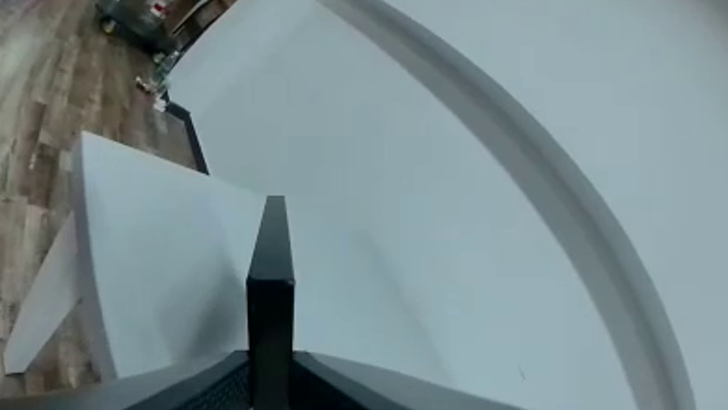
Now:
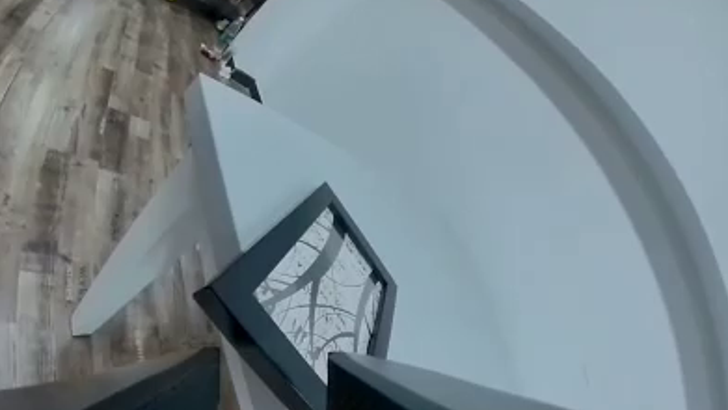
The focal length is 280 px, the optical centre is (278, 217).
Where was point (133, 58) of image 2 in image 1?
[66, 92]
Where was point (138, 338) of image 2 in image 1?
[72, 375]
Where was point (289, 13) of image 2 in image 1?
[221, 49]
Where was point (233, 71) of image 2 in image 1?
[168, 104]
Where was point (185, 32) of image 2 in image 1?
[120, 65]
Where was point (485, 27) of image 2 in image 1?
[400, 58]
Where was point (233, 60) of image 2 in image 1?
[168, 93]
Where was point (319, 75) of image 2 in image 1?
[249, 108]
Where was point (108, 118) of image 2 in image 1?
[39, 153]
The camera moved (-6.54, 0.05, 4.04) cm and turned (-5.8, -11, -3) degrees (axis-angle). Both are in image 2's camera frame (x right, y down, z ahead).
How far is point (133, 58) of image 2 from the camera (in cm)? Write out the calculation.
In image 1: (66, 92)
Lens distortion: too large to triangulate
Depth ≈ 123.4 cm
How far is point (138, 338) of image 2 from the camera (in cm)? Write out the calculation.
In image 1: (72, 375)
Lens distortion: too large to triangulate
Depth ≈ 69.6 cm
